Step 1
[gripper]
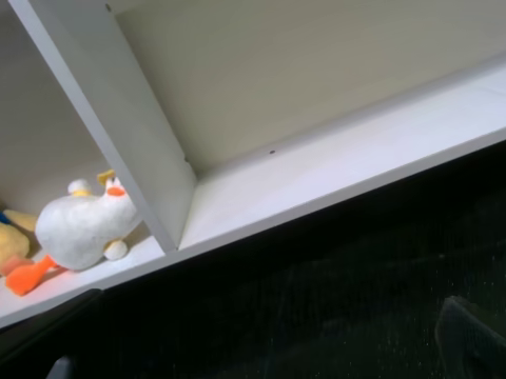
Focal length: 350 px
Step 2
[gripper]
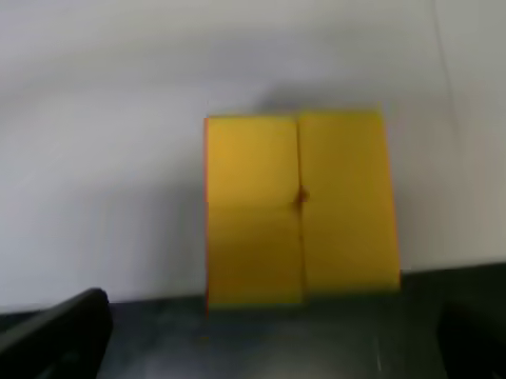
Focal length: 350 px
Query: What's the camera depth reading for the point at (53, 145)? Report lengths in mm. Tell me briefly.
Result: About 240 millimetres.
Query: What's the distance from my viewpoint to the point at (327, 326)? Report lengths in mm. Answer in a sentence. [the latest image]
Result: The camera is 217 millimetres from the point at (327, 326).
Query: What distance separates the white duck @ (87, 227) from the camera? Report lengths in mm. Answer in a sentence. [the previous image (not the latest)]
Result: That's 350 millimetres.
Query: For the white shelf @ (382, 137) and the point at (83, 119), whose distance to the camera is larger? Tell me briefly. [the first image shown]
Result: Probably the white shelf @ (382, 137).
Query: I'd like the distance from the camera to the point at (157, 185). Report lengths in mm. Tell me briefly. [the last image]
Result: About 232 millimetres.
